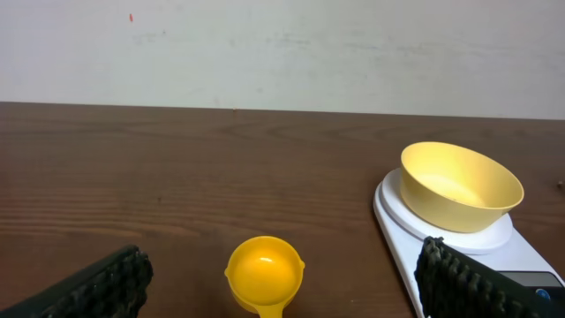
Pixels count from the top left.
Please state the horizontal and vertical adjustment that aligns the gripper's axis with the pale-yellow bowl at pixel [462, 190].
Right 8.3 in; down 4.4 in
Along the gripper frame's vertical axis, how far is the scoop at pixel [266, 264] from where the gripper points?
Down 5.4 in
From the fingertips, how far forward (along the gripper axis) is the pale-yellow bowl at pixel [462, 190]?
8.6 in
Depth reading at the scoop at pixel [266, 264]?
10.7 in
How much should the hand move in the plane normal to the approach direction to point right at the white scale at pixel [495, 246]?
Right 8.2 in; down 5.0 in
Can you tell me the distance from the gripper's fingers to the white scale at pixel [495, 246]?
11.1 in
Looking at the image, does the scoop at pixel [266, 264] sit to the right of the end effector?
No
